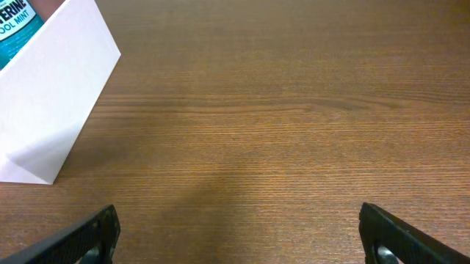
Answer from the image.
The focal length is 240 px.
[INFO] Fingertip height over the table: 10.1cm.
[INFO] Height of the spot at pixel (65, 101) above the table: 3.8cm.
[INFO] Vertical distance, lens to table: 19.8cm.
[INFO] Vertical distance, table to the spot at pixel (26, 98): 7.0cm.
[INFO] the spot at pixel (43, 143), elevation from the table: 3.3cm.
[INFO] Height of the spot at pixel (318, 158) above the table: 0.0cm.
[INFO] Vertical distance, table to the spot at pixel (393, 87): 0.0cm.
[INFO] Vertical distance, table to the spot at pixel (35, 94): 6.6cm.
